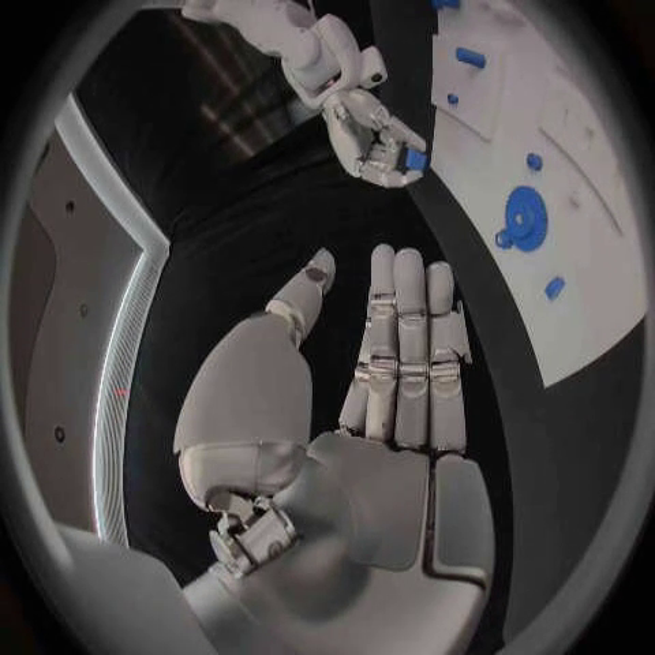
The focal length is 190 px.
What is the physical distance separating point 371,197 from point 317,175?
1.348ft

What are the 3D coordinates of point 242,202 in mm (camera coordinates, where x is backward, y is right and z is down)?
(-1039, -573, -655)

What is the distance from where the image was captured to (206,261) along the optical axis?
876 mm

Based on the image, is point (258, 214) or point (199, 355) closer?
point (199, 355)

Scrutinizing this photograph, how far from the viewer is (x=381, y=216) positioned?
2.382ft

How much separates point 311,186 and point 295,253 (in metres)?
0.436

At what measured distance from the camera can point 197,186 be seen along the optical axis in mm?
977

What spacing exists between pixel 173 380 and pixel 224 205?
996 mm

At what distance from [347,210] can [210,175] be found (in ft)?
3.287

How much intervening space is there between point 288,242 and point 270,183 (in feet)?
1.873

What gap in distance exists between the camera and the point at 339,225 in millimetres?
763

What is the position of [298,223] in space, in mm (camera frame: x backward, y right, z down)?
(-822, -151, -395)

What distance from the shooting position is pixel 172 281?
0.901m

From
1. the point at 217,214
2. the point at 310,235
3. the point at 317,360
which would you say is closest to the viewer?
the point at 317,360

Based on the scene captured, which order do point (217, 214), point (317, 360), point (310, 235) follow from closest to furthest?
point (317, 360), point (310, 235), point (217, 214)

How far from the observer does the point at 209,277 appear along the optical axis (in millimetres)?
813

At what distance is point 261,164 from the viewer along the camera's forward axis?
3.444ft

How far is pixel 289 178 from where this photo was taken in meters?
1.034

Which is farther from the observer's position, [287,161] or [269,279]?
[287,161]

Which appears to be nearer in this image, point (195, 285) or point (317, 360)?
point (317, 360)

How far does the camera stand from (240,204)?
3.408 ft

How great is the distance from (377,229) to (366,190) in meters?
0.246

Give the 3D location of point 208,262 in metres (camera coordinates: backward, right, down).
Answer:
(-0.868, -0.662, -0.285)
